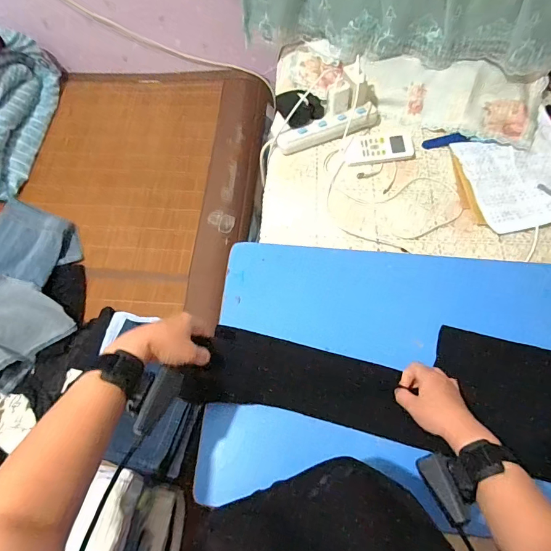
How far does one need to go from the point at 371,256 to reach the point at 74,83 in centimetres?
124.8

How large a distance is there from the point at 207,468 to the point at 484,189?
67.5 cm

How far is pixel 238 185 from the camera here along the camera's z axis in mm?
1154

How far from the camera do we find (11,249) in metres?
1.08

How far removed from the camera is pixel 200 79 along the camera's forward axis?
1.34 metres

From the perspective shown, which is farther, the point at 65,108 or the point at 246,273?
the point at 65,108

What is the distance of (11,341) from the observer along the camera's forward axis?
88.0 centimetres

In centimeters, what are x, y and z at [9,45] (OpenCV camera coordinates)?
(-78.9, -68.3, 113.9)

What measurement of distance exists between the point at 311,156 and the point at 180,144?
610mm

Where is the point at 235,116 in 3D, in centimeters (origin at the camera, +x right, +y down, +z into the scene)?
(-13.0, -51.1, 123.6)

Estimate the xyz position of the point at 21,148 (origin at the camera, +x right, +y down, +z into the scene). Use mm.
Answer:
(-795, -397, 1203)

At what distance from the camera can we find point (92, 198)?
45.70 inches

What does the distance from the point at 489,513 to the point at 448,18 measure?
79.3cm

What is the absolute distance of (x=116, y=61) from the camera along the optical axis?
1299 mm

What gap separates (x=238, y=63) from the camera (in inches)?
50.74

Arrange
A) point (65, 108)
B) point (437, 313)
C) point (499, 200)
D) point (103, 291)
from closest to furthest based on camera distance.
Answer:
point (437, 313), point (499, 200), point (103, 291), point (65, 108)

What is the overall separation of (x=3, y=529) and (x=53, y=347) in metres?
0.71

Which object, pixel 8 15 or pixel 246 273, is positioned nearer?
pixel 246 273

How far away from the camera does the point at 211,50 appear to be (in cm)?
124.4

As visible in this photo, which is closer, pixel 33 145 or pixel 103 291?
pixel 103 291

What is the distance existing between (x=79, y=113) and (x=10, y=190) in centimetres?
35.6

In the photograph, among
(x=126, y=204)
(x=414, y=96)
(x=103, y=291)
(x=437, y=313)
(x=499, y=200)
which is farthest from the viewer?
(x=126, y=204)

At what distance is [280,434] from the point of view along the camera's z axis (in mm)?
543
